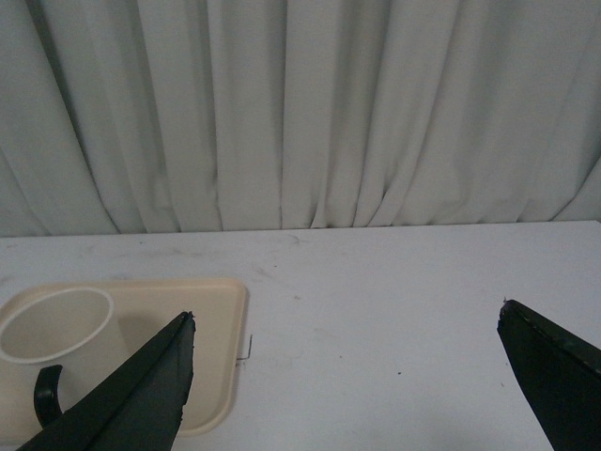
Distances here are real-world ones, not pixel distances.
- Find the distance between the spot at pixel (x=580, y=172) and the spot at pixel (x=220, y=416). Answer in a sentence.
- distance from the spot at pixel (x=580, y=172) to the spot at pixel (x=220, y=416) is roughly 639 mm
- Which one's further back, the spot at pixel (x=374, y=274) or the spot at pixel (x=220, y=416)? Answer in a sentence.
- In terms of distance to the camera, between the spot at pixel (x=374, y=274) and the spot at pixel (x=220, y=416) the larger belongs to the spot at pixel (x=374, y=274).
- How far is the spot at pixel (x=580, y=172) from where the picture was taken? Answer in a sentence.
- Measured from the camera, the spot at pixel (x=580, y=172) is 595 mm away.
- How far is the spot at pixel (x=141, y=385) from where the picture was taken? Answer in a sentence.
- The spot at pixel (x=141, y=385) is at a depth of 72 mm.
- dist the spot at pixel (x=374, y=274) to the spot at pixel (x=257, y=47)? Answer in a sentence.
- distance from the spot at pixel (x=374, y=274) to the spot at pixel (x=257, y=47) is roughly 342 mm
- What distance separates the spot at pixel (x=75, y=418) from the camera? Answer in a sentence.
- In this image, the depth of the spot at pixel (x=75, y=418) is roughly 65 mm.
